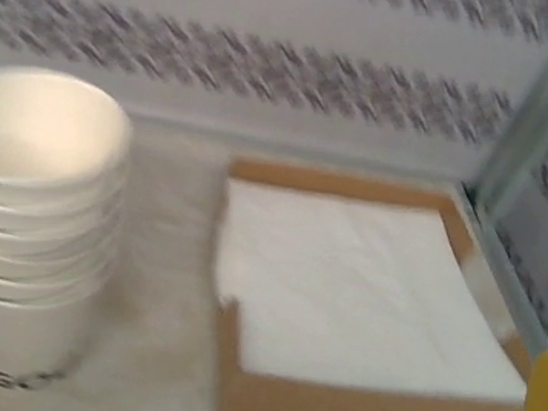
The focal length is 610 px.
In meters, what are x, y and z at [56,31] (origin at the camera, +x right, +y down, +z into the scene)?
(-0.215, -0.172, 0.570)

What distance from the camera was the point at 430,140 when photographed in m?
0.69

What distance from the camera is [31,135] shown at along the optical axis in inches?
12.29

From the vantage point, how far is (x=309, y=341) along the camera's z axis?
408mm

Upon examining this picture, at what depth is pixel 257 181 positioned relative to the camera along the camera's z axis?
0.52 m

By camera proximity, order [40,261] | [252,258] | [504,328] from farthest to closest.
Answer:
[504,328]
[252,258]
[40,261]

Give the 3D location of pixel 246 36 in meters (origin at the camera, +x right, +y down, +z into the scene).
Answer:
(-0.028, -0.169, 0.589)

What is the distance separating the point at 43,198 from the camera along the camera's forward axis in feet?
0.82

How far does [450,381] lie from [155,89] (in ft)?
1.29

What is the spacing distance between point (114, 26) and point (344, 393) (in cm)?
39.9

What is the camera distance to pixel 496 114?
2.191ft

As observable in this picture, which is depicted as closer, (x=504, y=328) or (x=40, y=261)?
(x=40, y=261)

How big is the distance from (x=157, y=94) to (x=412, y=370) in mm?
374

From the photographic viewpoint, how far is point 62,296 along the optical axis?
30.0 cm

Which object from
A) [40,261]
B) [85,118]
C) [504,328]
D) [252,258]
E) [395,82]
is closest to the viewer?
[40,261]

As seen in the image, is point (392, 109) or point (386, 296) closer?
point (386, 296)

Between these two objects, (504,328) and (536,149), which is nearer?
(504,328)

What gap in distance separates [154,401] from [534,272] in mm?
426

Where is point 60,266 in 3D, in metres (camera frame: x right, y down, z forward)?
(-0.102, 0.029, 0.283)

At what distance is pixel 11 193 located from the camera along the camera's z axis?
0.24 meters

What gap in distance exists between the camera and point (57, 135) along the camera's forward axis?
0.31 m

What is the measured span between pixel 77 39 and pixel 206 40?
0.423 ft

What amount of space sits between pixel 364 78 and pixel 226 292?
1.015 ft
